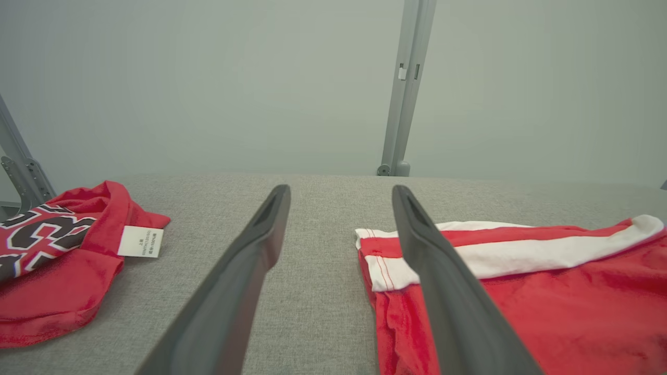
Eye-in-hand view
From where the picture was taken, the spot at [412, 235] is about 3.2 inches away.
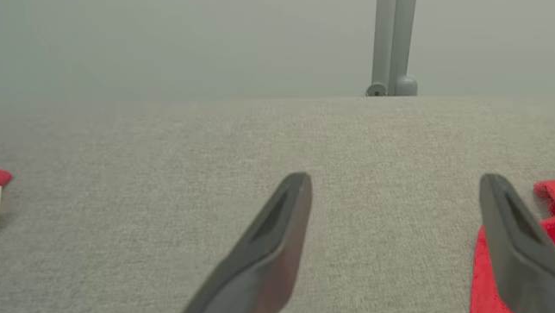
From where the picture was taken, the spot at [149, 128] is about 15.2 inches away.
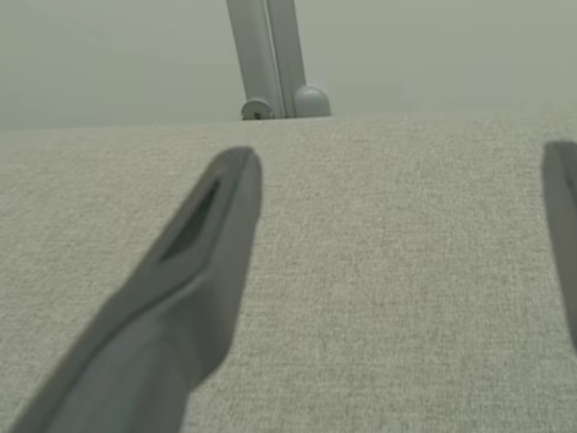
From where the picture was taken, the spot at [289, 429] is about 10.3 inches away.
